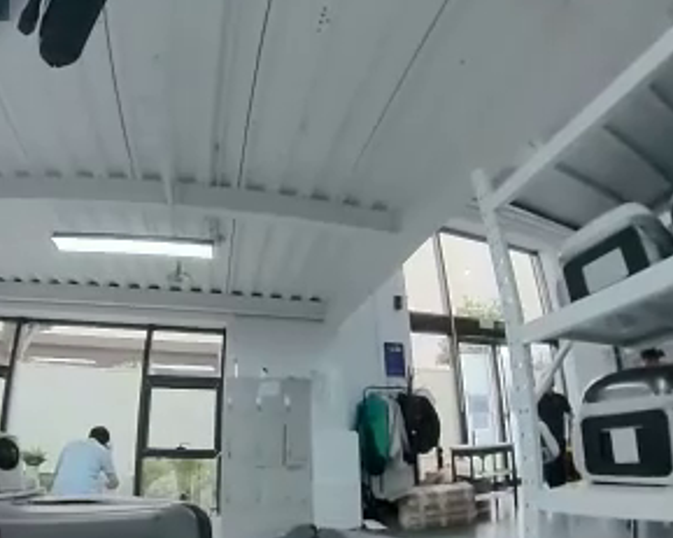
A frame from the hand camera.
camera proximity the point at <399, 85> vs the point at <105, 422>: point at <399, 85>
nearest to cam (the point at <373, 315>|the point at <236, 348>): point at <236, 348>
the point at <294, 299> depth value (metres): 3.87
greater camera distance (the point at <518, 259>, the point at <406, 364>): point at <518, 259>
